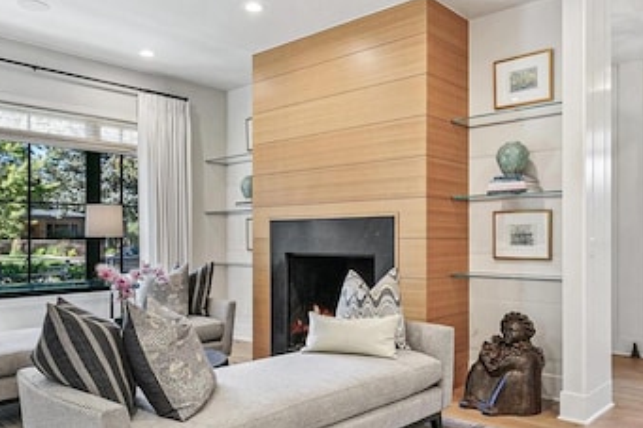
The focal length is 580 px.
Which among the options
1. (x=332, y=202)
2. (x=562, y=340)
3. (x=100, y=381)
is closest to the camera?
(x=100, y=381)

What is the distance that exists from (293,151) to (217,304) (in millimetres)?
1430

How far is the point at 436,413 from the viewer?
10.5ft

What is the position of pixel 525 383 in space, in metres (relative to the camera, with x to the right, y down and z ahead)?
(1.27, 1.06, 3.58)

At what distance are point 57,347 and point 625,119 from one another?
5.18 metres

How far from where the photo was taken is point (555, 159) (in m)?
3.95

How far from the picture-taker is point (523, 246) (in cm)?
408

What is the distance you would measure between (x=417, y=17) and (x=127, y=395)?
10.3 feet

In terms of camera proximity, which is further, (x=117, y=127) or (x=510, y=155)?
(x=117, y=127)

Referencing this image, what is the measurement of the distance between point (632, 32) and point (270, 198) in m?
3.22

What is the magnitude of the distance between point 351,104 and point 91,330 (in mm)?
2872

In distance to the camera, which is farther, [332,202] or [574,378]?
[332,202]

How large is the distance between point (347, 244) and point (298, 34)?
5.81 ft

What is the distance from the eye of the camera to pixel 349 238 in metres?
4.47

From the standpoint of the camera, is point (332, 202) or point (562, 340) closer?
point (562, 340)

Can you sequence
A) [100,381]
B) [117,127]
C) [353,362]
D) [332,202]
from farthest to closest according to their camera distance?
1. [117,127]
2. [332,202]
3. [353,362]
4. [100,381]

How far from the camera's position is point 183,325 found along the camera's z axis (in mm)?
2355

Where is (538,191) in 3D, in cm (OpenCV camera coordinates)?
(148, -15, 397)

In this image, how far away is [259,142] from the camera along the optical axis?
5.20 meters

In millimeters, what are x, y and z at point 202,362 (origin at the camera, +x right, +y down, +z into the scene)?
(-476, 600, 2339)

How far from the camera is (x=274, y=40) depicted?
497 cm

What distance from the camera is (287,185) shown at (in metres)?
4.95

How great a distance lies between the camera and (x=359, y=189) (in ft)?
14.5
